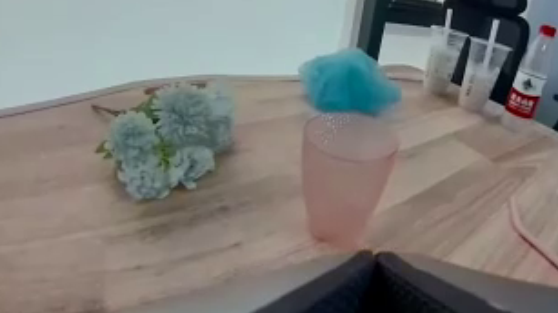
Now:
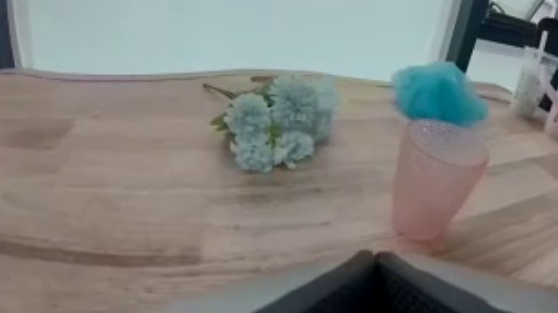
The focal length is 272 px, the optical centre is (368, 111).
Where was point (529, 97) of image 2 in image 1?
[441, 74]
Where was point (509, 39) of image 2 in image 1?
[416, 20]
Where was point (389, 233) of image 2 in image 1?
[308, 243]
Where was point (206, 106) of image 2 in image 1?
[95, 131]
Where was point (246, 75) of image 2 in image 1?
[139, 88]
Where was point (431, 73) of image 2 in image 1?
[340, 62]
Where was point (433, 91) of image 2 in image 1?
[342, 81]
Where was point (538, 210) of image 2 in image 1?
[462, 185]
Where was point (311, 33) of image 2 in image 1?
[212, 33]
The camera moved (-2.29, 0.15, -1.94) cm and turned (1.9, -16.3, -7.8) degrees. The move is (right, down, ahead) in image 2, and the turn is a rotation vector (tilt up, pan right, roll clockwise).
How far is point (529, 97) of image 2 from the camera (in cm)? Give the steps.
Match in image 1: (441, 74)
Lens distortion: too large to triangulate
Depth ≈ 57.8 cm
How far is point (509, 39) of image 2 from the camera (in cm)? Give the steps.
Match in image 1: (416, 20)
Lens distortion: too large to triangulate
Depth ≈ 115.2 cm
